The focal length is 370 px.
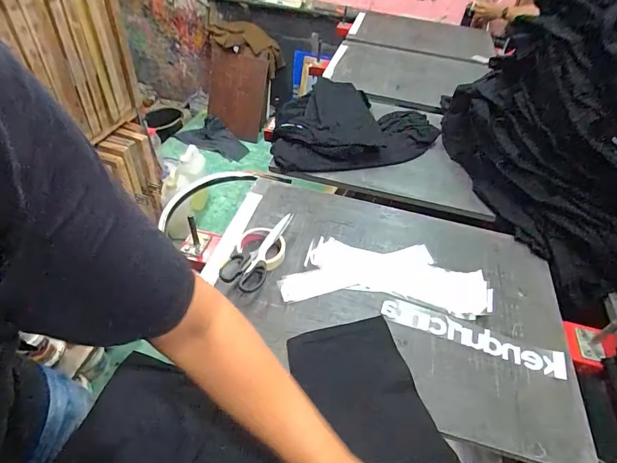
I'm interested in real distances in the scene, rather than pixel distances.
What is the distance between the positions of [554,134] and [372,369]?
0.627m

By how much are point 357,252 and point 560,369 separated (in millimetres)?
385

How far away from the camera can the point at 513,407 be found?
546 mm

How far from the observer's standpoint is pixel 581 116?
0.723 metres

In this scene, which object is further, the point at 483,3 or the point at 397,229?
the point at 483,3

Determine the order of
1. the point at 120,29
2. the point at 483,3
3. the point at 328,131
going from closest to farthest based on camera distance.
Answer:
the point at 328,131, the point at 120,29, the point at 483,3

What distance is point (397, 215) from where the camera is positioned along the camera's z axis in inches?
32.69

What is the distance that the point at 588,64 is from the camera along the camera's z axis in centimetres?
70.8

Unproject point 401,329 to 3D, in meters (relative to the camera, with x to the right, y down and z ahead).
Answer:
(0.157, 0.166, 0.621)

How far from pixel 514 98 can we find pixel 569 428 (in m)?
0.709

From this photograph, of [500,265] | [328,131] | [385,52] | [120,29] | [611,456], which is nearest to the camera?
[611,456]

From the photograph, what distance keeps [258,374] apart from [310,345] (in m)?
0.235

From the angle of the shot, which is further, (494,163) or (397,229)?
(494,163)

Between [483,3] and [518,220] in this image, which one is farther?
[483,3]

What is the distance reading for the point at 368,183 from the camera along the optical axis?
2.944ft

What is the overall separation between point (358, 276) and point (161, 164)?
5.219 feet

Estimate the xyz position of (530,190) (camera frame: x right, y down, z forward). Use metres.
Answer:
(0.491, -0.090, 0.811)

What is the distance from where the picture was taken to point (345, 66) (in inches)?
52.09

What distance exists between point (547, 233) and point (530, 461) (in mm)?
457

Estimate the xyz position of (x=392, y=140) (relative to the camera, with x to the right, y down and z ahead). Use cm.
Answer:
(23.1, -24.7, 100.2)

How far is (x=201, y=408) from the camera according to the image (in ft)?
1.627

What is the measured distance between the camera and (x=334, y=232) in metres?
0.765

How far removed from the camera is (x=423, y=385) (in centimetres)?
55.7
